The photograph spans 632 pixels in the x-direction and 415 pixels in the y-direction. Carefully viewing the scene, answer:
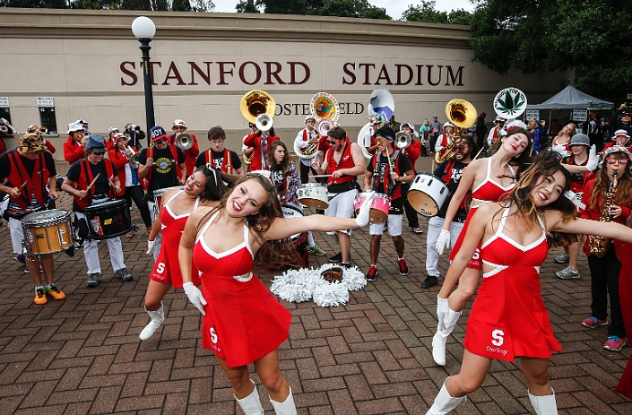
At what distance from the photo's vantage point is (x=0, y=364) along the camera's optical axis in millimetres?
4317

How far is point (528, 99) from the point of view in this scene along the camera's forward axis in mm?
24143

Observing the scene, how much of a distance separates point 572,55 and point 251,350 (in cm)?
1817

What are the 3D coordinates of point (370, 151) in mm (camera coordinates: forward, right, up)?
(9145, 1101, 1119)

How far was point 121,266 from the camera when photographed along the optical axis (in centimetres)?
643

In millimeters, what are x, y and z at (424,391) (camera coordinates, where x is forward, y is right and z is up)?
(3807, 911, -1543)

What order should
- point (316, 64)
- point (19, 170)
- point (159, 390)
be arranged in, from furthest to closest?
1. point (316, 64)
2. point (19, 170)
3. point (159, 390)

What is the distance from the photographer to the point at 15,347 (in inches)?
182

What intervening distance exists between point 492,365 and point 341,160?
11.1 feet

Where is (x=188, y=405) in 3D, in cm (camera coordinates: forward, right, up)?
(366, -102, -159)

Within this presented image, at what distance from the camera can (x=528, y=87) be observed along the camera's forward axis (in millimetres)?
23957

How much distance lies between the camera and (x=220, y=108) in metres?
19.1

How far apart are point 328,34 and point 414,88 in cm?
477

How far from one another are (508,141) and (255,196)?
9.07ft

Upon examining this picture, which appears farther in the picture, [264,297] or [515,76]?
[515,76]

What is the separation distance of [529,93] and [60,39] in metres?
22.2

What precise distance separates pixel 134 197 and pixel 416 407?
19.7 feet

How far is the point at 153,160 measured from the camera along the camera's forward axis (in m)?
7.18

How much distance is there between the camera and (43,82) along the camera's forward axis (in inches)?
698

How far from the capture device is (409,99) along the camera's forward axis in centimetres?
2118

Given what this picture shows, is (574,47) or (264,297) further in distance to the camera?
(574,47)

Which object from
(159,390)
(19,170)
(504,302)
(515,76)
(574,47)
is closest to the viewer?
(504,302)
